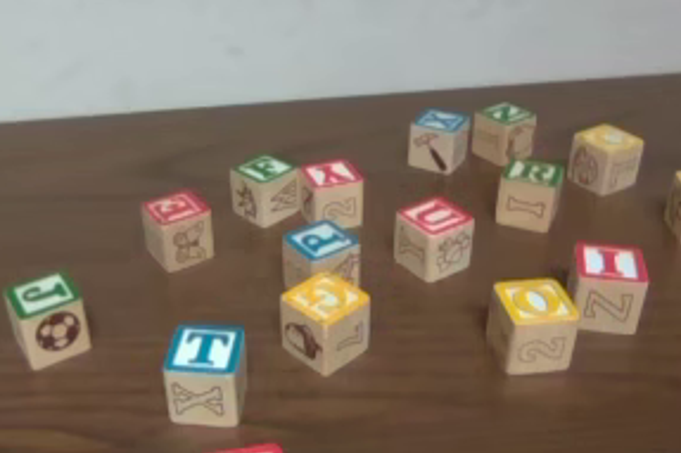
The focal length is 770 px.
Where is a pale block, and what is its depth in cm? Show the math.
Location: (46, 311)
Edges: (37, 281), (60, 358)
Size in the image = sqrt((60 - 37)**2 + (358 - 281)**2) = 80 px
Actual size ~ 3.8 cm
Depth = focal length * actual size / size in the image = 770 * 3.8 / 80 = 36.6 cm
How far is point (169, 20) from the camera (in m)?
0.582
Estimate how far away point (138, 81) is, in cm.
60.5
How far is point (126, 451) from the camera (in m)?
0.316
